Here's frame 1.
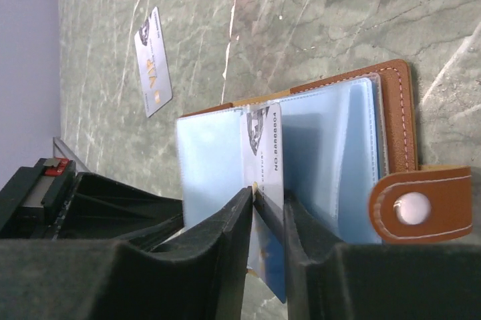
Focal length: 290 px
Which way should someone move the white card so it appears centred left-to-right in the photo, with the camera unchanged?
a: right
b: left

a

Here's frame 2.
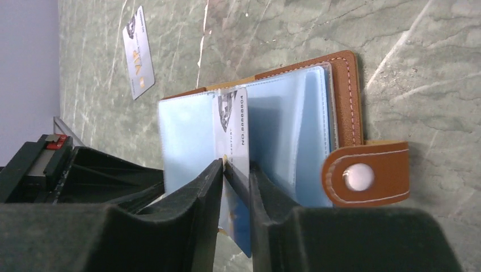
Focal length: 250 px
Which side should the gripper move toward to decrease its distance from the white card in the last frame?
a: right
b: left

b

